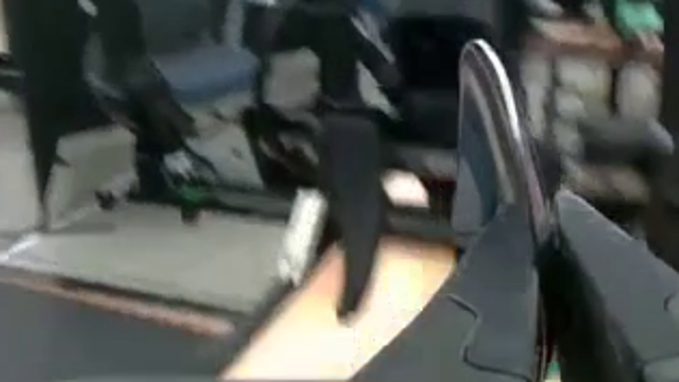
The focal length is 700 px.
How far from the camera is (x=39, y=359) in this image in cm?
226.7

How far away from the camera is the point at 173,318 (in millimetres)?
2448

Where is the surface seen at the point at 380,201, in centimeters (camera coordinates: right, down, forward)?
(2.0, 0.5, 32.3)

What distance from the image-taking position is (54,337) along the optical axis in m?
2.377

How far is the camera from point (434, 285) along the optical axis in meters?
0.737

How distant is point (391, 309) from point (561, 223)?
615 millimetres

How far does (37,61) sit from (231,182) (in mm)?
2341

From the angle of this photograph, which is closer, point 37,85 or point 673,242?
point 673,242

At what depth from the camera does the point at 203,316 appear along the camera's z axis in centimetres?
245.3

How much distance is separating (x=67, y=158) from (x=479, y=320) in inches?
138.94

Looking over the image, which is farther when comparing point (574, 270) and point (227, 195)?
point (227, 195)

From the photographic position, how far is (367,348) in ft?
2.091

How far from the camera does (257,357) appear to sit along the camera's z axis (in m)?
0.641

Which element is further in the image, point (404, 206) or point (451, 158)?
point (404, 206)

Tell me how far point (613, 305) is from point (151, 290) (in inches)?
105.98

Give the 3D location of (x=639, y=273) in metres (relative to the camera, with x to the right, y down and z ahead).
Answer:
(0.034, 0.009, 0.075)

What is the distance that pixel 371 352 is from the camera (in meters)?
0.634
